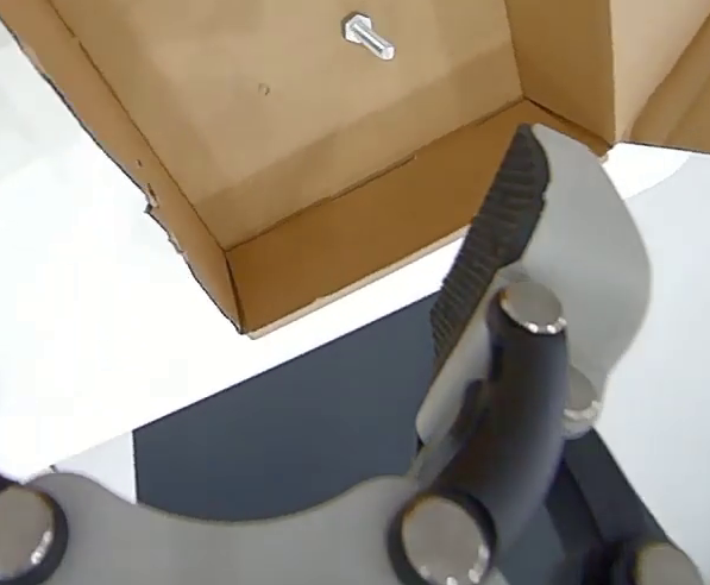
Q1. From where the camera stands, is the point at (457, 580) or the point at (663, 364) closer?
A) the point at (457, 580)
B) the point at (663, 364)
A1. A) the point at (457, 580)

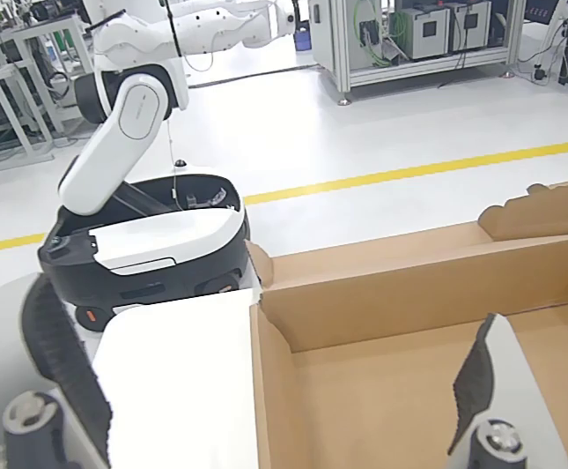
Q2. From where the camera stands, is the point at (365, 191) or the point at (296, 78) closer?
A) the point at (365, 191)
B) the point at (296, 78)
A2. A) the point at (365, 191)

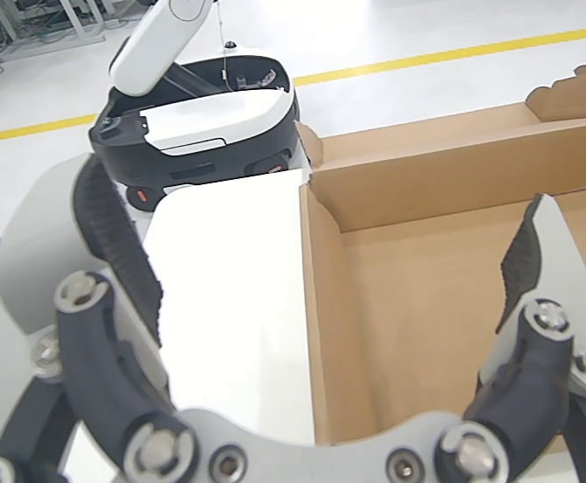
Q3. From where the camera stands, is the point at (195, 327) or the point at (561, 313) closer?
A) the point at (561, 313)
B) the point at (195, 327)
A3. A) the point at (561, 313)

